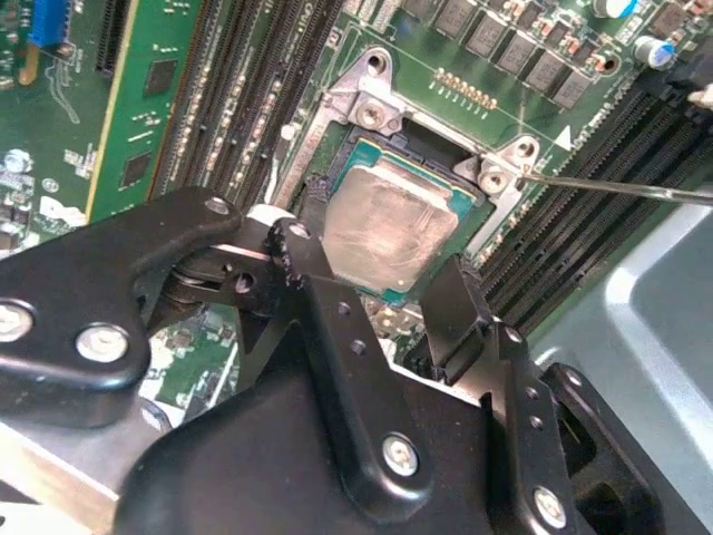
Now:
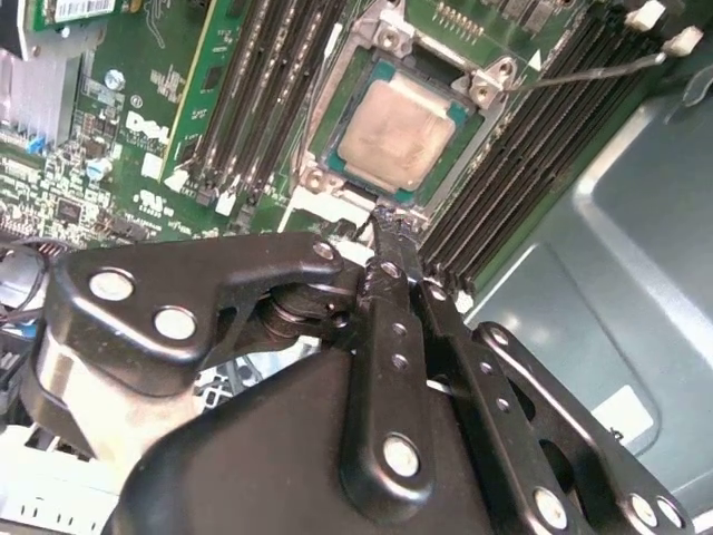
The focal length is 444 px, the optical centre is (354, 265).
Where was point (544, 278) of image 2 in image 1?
hidden
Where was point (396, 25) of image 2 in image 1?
[380, 97]
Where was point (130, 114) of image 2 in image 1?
[45, 199]
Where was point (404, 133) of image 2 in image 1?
[393, 228]
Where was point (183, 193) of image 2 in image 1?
hidden
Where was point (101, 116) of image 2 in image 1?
[8, 202]
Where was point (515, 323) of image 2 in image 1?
hidden
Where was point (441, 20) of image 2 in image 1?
[441, 89]
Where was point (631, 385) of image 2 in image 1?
out of view
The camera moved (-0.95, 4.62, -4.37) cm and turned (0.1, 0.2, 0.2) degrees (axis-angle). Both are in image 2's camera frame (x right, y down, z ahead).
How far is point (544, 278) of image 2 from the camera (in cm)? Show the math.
Same point in image 1: hidden, so can't triangulate
Estimated depth: about 21.4 cm
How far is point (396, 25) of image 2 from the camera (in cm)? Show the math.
Same point in image 1: (380, 97)
Lens distortion: small
Corrected for the turn = (380, 97) rotated by (-0.1, -0.2, -0.2) degrees = (378, 98)
Disparity in y = 98 - 25 = 73 px
Pixels from centre = 98 - 265 = -167 px
Depth = (focal length * move down - pixels from centre * move ahead) / disparity = (444 * 4.62 - (-167) * (-4.37)) / 73 = (2051.28 - 729.79) / 73 = 1321.49 / 73 = 18.1 cm
